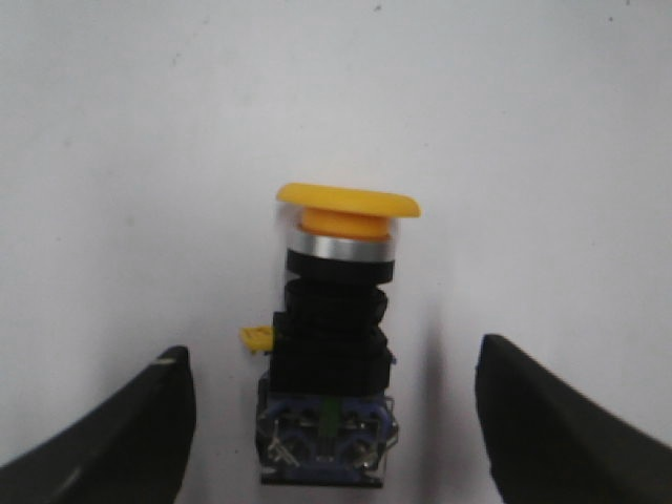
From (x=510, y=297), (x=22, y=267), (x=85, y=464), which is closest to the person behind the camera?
(x=85, y=464)

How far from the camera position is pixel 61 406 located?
149 millimetres

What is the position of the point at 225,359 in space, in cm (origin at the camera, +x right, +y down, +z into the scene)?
(-3.2, 3.6, 15.5)

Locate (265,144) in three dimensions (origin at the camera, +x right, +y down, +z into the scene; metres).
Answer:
(-0.020, -0.028, 0.152)

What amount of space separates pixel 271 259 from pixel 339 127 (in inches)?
1.76

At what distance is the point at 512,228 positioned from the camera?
164 mm

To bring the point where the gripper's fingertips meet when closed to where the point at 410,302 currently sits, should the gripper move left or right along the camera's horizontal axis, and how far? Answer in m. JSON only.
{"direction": "right", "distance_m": 0.021}

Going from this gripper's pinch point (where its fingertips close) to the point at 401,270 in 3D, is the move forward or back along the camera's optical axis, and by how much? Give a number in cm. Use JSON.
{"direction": "forward", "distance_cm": 4.4}

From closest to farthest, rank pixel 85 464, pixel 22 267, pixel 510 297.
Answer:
pixel 85 464
pixel 22 267
pixel 510 297

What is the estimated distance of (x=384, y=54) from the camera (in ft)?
0.509

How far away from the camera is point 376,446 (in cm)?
13.2

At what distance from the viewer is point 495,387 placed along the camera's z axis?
0.325ft

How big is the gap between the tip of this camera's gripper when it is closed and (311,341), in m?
0.014

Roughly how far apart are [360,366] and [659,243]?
114 millimetres

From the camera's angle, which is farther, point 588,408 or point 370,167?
point 370,167

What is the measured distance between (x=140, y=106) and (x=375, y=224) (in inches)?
2.97

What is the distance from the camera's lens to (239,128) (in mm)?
151

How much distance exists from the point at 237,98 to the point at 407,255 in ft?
0.228

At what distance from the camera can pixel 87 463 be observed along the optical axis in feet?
0.231

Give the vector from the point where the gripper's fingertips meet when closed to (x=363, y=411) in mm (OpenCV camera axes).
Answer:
(5, 11, 14)

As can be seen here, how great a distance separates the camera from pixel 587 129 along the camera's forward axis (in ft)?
0.543

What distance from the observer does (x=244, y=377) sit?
15.6 centimetres

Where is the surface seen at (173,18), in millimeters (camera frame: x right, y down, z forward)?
(-45, -62, 146)

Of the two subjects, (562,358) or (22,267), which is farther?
(562,358)

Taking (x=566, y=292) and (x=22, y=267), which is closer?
(x=22, y=267)

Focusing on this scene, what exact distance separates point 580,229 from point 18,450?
182 mm

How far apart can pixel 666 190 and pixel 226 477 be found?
16.7cm
